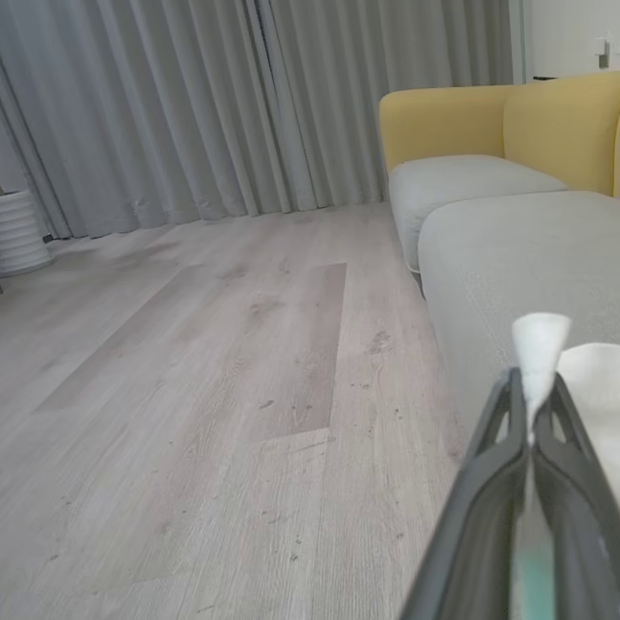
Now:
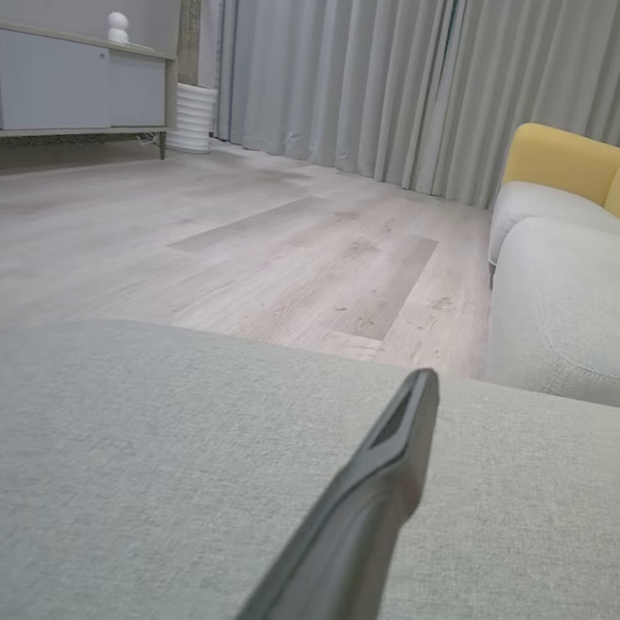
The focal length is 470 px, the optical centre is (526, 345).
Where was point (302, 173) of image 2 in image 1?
[167, 242]
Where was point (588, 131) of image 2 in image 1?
[455, 78]
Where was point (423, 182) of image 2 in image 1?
[303, 198]
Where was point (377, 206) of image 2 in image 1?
[263, 248]
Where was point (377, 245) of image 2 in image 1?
[280, 298]
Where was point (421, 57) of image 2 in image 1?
[241, 62]
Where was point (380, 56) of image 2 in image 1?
[196, 77]
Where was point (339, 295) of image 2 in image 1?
[259, 386]
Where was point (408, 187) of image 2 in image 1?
[290, 209]
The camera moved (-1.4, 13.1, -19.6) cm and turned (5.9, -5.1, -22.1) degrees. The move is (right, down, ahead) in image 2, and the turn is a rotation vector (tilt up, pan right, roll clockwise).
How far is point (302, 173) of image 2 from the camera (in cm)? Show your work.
In image 1: (167, 242)
Lens distortion: too large to triangulate
Estimated depth ~ 290.2 cm
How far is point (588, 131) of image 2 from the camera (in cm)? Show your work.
In image 1: (455, 78)
Lens distortion: small
Without the rotation = (455, 78) rotated by (-5.9, 5.1, 22.1) degrees = (590, 139)
Parallax in y = 139 - 131 = 8 px, too small to triangulate
Estimated depth ~ 341.5 cm
